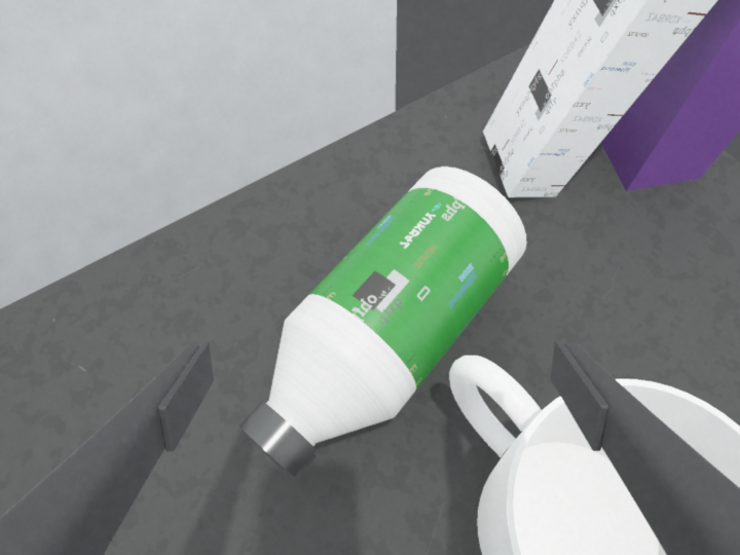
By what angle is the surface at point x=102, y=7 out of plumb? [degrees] 0
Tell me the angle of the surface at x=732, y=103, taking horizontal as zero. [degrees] 90
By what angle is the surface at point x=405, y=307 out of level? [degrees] 22
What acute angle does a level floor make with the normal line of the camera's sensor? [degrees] 62
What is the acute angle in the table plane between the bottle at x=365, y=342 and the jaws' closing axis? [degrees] 51
